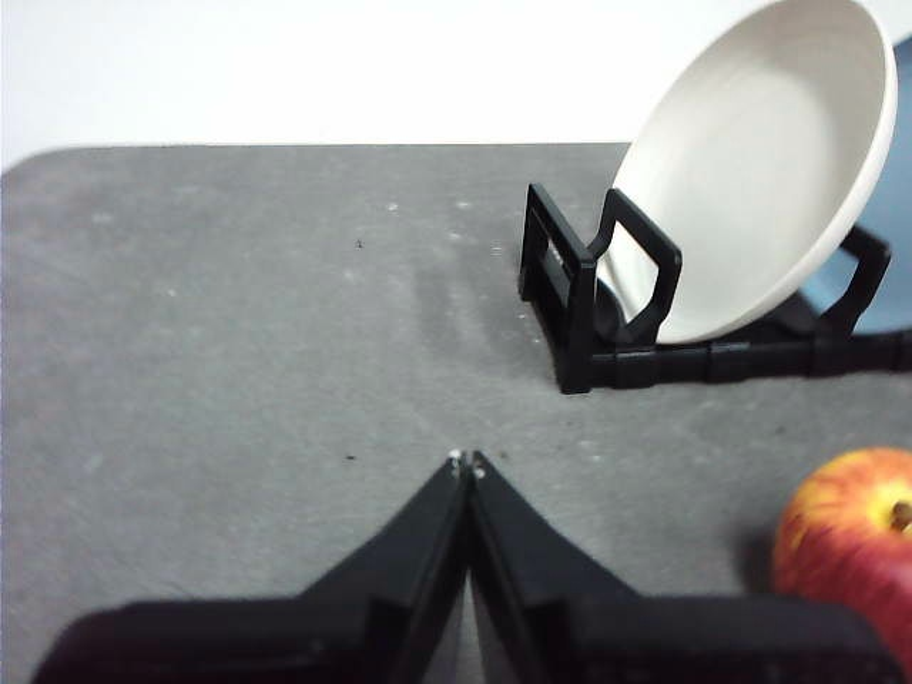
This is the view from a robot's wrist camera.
1. gripper to the blue plate located at (888, 213): go left or go right?
Right
2. where's the apple from the tool tip, lateral vertical and depth
Right by 0.115 m, then down by 0.055 m, then forward by 0.061 m
3. Is the large round matte cream plate located at (755, 163) located on the left relative to the gripper in this image? True or false?
False
4. fingertips to the large round matte cream plate located at (755, 163), forward component along the approach axis only?
0.284 m
5. In this camera frame, is the large round matte cream plate located at (755, 163) above or below where the gripper is pointing, i.e. should it move up or down?
Up
6. How far forward is the blue plate located at (888, 213), measured from the fingertips along where the gripper points?
0.314 m
